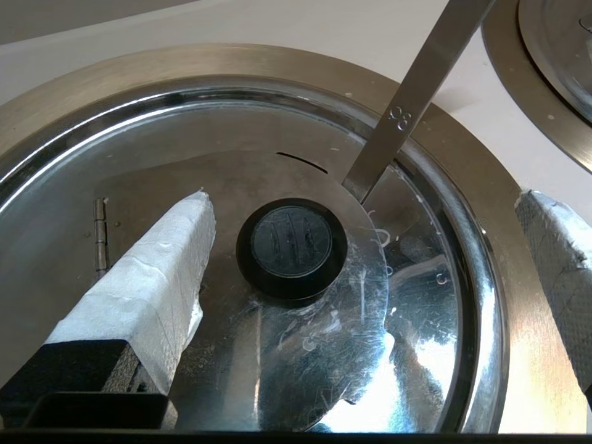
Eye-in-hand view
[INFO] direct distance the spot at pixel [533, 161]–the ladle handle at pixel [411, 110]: 10.1 cm
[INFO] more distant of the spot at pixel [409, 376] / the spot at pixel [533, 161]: the spot at pixel [533, 161]
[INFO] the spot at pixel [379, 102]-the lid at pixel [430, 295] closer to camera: the lid at pixel [430, 295]
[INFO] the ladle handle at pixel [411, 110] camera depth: 16.4 cm
